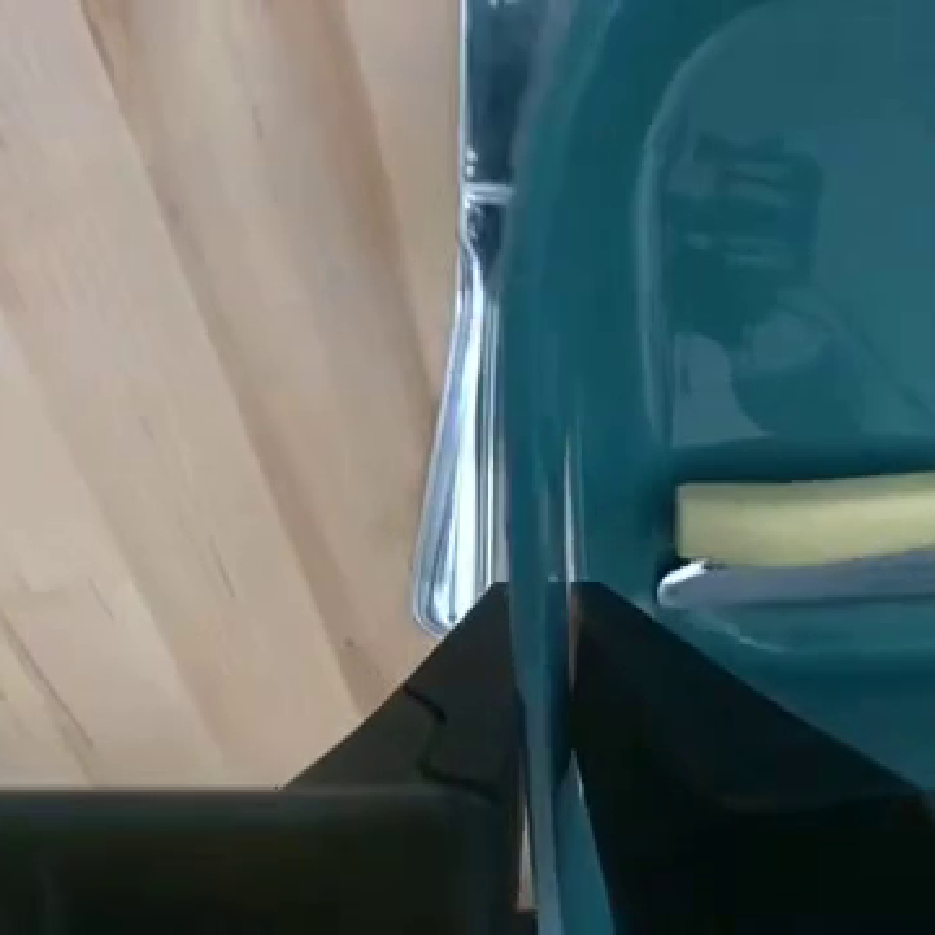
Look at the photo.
distance left right from fingers to the silvery utensil at <445, 414> in millimeters? Reply in plain English.
18 mm to the left, roughly.
Distance from the jaw tips to the silvery utensil at <445, 414> along the approach axis in millimeters? Reply in plain English.
I'd say 87 mm.
